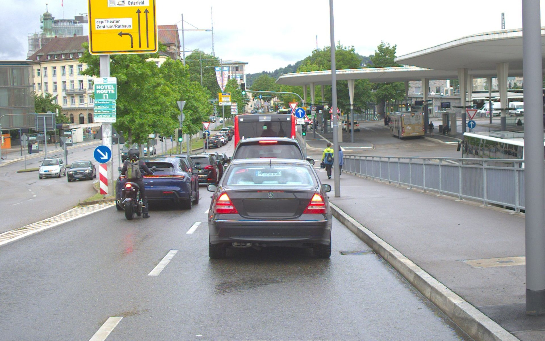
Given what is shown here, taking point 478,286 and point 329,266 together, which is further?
point 329,266

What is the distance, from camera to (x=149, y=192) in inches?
876

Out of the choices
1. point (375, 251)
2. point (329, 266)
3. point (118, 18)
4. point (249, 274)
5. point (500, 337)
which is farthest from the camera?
point (118, 18)

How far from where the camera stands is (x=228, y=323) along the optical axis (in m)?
8.58

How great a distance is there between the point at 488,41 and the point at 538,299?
38.4 meters

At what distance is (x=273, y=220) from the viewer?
41.3 ft

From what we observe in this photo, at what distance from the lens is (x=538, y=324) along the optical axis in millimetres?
7449

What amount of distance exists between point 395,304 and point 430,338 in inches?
63.8

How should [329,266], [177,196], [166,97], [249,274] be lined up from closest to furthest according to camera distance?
[249,274] < [329,266] < [177,196] < [166,97]

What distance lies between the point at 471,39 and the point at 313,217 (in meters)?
35.8

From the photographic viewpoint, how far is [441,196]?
83.2 ft

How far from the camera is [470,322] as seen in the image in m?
8.05

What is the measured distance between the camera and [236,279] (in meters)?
11.5

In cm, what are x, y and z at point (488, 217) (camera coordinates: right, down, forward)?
(395, 91, 1769)

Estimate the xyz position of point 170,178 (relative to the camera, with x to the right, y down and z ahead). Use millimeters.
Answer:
(-2571, 278, 24979)

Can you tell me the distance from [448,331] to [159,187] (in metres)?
17.2

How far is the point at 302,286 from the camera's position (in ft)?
36.0

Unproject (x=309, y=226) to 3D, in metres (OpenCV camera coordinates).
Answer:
(0.50, 0.76, 12.53)

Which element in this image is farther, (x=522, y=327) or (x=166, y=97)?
(x=166, y=97)

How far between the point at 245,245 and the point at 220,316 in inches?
158

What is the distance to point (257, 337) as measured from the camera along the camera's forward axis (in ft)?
26.0

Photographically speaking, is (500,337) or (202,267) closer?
(500,337)

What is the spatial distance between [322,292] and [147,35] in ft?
77.3
